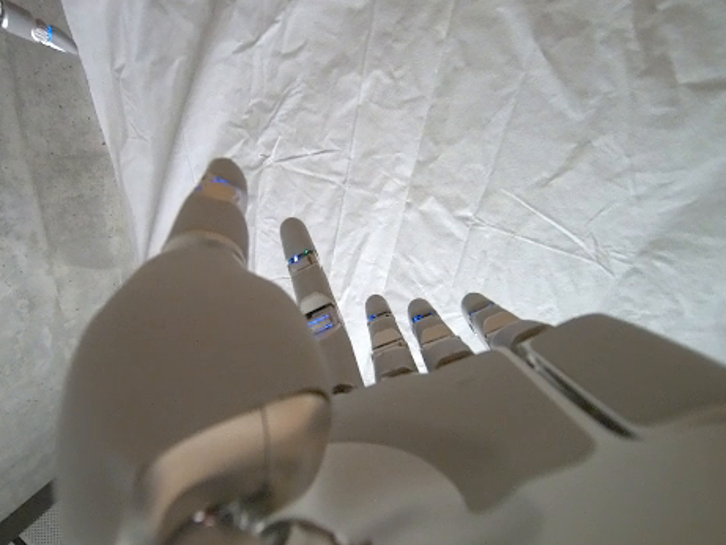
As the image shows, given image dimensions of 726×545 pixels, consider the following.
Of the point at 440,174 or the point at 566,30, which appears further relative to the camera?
the point at 440,174

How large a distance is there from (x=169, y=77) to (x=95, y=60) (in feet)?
0.673

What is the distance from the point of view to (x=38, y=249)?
2.693 feet

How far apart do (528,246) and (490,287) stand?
8.4 cm

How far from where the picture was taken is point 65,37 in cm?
32.7

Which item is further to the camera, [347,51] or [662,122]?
[347,51]

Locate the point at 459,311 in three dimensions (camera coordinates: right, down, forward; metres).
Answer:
(0.169, 0.066, 0.671)

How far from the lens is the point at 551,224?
0.570 meters

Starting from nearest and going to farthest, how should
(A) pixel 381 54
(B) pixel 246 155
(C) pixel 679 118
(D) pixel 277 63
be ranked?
(C) pixel 679 118
(A) pixel 381 54
(D) pixel 277 63
(B) pixel 246 155

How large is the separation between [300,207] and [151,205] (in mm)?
499

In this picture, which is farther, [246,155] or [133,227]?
[133,227]

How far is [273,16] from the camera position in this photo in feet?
2.006

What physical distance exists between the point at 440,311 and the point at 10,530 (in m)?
1.477

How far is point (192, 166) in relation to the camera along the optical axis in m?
0.798

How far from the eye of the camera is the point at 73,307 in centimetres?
97.0

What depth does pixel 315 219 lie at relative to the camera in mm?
724

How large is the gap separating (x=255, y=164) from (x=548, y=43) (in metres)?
0.523

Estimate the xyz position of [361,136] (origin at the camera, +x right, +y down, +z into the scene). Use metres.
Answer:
(-0.008, -0.220, 0.633)

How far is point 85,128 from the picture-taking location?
2.785 feet

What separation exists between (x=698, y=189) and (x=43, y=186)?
1.259 meters

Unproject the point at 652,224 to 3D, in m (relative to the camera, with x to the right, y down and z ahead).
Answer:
(0.371, -0.056, 0.525)

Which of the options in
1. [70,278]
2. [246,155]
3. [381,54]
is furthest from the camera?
[70,278]

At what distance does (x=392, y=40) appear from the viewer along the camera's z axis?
571 mm
